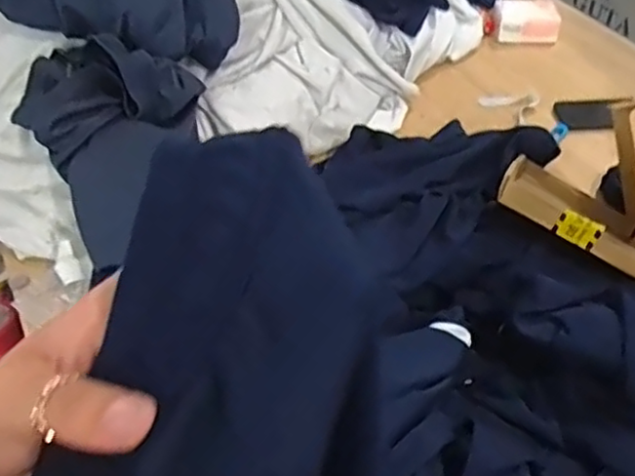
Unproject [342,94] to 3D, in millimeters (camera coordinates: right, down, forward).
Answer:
(41, -231, 1051)

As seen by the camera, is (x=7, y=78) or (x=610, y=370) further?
(x=7, y=78)

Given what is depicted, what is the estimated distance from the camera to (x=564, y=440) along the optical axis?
0.606 metres

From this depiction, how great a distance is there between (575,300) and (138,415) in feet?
1.909

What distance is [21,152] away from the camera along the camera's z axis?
0.938m

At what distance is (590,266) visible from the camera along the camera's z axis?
70.7cm

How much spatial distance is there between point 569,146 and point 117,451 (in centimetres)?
101.2

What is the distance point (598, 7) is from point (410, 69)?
4.926 feet

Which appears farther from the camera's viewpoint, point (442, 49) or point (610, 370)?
point (442, 49)

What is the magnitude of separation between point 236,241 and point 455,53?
3.684 ft

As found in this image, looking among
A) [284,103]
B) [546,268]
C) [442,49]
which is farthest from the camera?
[442,49]

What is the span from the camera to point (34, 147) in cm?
92.3

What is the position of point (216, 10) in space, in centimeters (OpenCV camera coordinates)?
(-14.5, -32.7, 95.3)

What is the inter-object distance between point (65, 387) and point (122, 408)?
0.069 feet

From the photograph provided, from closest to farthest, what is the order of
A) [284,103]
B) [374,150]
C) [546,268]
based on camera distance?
1. [546,268]
2. [374,150]
3. [284,103]

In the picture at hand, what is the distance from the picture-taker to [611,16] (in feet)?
7.334

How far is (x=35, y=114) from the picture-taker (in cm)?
90.0

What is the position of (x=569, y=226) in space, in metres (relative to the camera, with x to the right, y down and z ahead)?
(0.273, -0.012, 0.696)

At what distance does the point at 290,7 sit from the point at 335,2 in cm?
7.3

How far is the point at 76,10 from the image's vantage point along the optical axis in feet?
3.139

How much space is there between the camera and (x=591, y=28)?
125.8 cm

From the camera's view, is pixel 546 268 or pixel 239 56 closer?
pixel 546 268

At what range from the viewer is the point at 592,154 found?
1.054 metres
